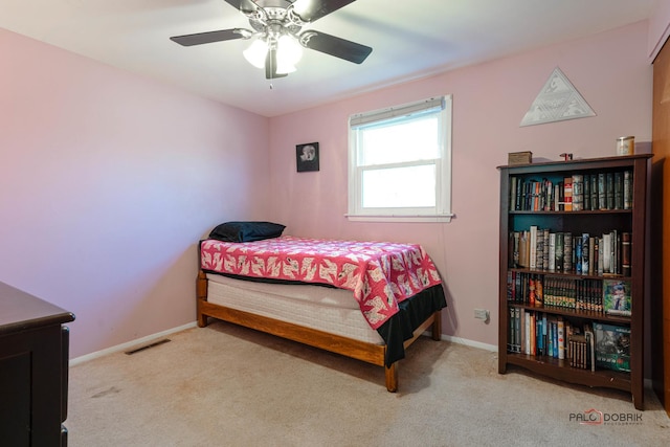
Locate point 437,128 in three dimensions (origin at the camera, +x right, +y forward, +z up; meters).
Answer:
(0.92, 2.84, 0.86)

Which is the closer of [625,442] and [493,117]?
[625,442]

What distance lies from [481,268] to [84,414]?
283 cm

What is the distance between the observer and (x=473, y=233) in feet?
8.64

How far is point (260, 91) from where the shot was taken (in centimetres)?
314

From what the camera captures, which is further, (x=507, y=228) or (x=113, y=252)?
(x=113, y=252)

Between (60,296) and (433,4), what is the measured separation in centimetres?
320

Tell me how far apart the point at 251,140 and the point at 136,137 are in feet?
4.29

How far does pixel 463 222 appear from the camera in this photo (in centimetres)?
268

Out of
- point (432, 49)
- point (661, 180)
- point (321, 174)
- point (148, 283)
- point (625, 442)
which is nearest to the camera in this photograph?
point (625, 442)

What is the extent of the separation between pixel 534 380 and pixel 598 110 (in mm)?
1879

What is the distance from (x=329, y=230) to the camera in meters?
3.52

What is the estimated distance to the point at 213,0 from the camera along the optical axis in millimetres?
1774

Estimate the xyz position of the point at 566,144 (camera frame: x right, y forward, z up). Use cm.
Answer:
(166, 225, 56)

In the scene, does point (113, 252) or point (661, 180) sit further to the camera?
point (113, 252)

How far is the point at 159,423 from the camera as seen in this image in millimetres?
1691

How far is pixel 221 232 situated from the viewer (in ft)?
10.6

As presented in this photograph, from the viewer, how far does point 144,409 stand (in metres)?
1.81

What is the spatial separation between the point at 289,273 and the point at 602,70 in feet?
8.53

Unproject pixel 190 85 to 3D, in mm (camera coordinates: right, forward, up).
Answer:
(-1368, 2971, 1303)

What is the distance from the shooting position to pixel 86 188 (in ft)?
7.98

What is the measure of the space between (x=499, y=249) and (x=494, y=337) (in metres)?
0.87

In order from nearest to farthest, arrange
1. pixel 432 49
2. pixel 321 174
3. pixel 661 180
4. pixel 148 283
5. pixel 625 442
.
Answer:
pixel 625 442 → pixel 661 180 → pixel 432 49 → pixel 148 283 → pixel 321 174
